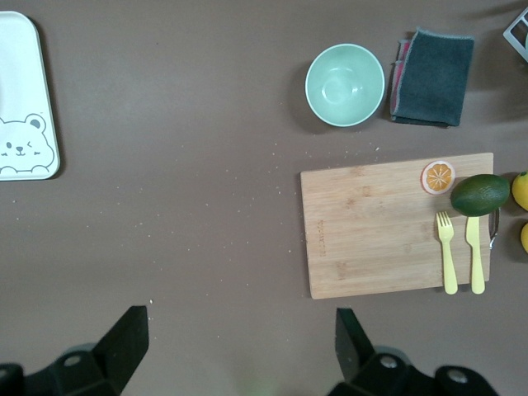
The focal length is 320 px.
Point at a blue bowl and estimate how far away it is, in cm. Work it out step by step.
Position in the image: (345, 78)
Endpoints: (344, 44), (344, 126)
Size in the image = 126 - 44 = 82 px
Physical size ≈ 12.1 cm
Depth = focal length · physical size / size in the image = 320 · 12.1 / 82 = 47.2 cm
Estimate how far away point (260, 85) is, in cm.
53.3
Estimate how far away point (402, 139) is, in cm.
54.7
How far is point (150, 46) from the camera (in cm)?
52.2
